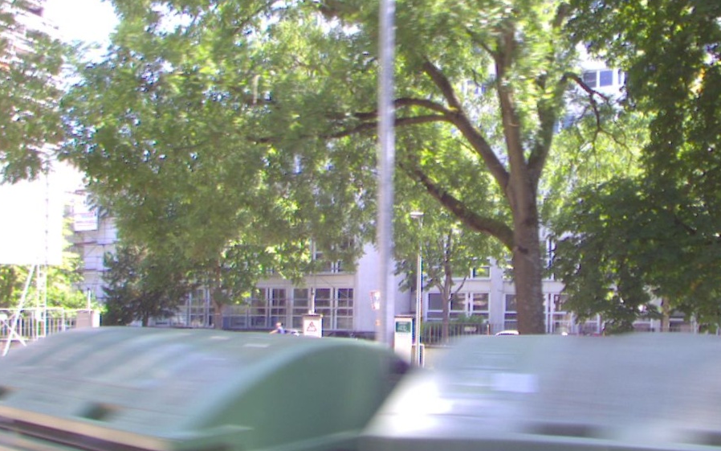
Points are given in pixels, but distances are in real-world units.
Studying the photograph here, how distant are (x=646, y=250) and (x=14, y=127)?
44.5ft

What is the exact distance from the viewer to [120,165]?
11104mm

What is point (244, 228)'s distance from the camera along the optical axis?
18579 mm

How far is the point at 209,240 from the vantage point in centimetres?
1494

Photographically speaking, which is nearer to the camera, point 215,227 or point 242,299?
point 215,227

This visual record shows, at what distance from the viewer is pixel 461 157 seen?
15.6m

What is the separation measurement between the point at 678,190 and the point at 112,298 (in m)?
40.8

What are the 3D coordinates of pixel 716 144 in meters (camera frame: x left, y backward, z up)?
(-7.45, -16.40, 1.62)

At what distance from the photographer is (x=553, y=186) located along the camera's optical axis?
19609 mm

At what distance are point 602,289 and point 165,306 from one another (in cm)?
4218

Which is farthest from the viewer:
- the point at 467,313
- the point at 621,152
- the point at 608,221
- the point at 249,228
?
the point at 467,313

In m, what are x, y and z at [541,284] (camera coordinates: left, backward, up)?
(-2.87, -12.31, -0.90)

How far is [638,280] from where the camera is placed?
15.3m

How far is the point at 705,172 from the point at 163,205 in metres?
10.8

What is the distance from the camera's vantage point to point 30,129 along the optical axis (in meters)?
8.81

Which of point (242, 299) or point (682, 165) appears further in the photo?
point (242, 299)

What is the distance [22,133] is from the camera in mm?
9421

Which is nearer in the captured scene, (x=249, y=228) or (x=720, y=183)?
(x=720, y=183)

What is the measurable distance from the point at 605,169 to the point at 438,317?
3875 centimetres

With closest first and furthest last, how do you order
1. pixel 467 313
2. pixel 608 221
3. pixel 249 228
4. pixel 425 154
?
pixel 425 154 → pixel 608 221 → pixel 249 228 → pixel 467 313

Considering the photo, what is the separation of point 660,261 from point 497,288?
134 feet

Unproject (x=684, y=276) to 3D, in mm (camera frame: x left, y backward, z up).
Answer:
(-7464, -17785, -1109)

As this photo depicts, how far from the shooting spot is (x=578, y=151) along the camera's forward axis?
19090mm
